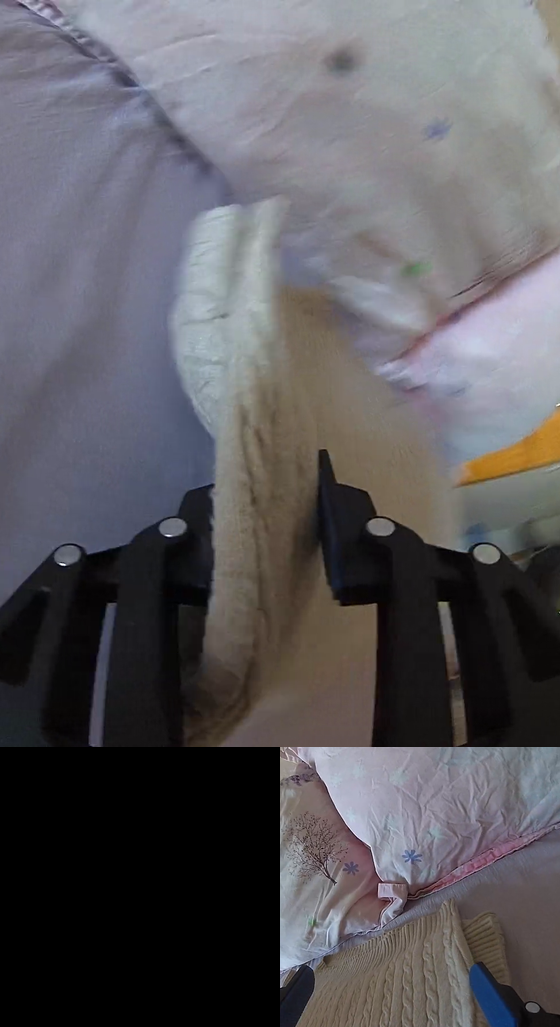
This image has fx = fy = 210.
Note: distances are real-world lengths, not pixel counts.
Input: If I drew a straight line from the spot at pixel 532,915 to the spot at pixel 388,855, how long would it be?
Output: 7.8 inches
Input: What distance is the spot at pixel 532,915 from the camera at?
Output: 7.2 inches
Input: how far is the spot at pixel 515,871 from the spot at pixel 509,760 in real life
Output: 5.1 inches
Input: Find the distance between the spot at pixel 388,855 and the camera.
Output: 11.2 inches
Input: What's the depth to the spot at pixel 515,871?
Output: 9.2 inches
